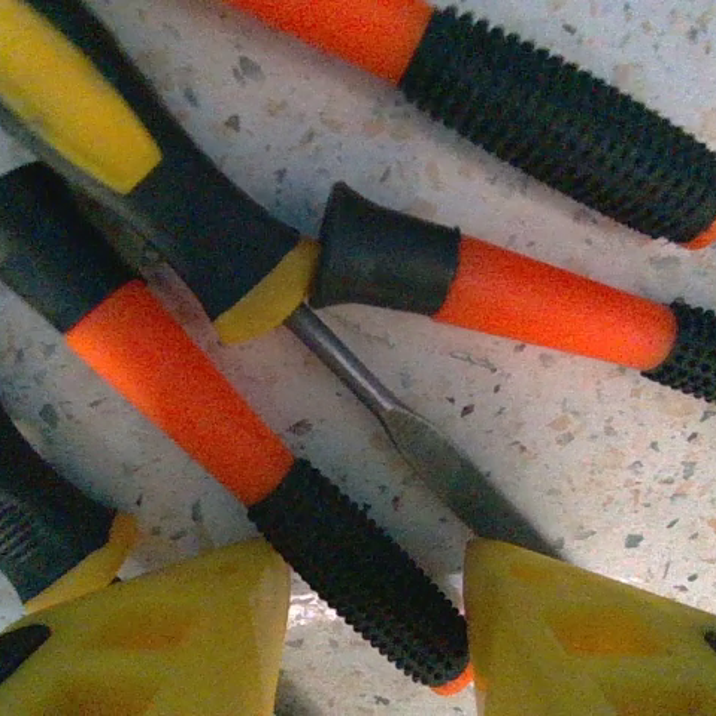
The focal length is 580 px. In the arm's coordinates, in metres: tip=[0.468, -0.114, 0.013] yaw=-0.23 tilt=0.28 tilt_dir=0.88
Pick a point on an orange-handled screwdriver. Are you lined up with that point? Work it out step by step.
Orange-handled screwdriver: at (223, 448)
Where the gripper would land: (373, 570)
Offset right in the image ≈ -0.020 m
Offset up in the image ≈ 0.026 m
Image right, in the arm's axes = (cos(yaw), sin(yaw)) = (cos(-0.23), sin(-0.23)) = (0.974, -0.228)
Image up, in the arm's axes = (-sin(yaw), cos(yaw)) = (0.228, 0.974)
Move = offset right × image right + offset up × image up = -0.020 × (0.974, -0.228) + 0.026 × (0.228, 0.974) = (-0.014, 0.030) m
Goal = tip + move = (0.468, -0.114) + (-0.014, 0.030) = (0.454, -0.084) m
Distance to move = √((-0.014)² + 0.030²) = 0.033 m
Lined up (within 0.02 m)? 0.033 ≥ 0.02, so no
